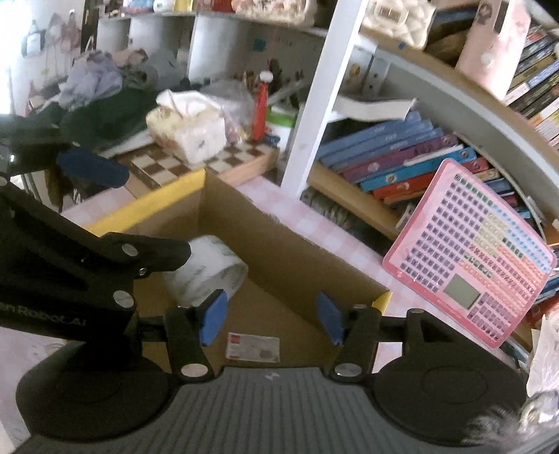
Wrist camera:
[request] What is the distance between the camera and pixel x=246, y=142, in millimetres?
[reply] 499
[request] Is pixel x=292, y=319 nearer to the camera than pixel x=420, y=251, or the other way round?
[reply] pixel x=292, y=319
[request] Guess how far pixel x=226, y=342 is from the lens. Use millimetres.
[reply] 264
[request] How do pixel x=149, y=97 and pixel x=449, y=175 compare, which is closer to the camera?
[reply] pixel x=449, y=175
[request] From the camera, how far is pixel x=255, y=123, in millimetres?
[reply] 485
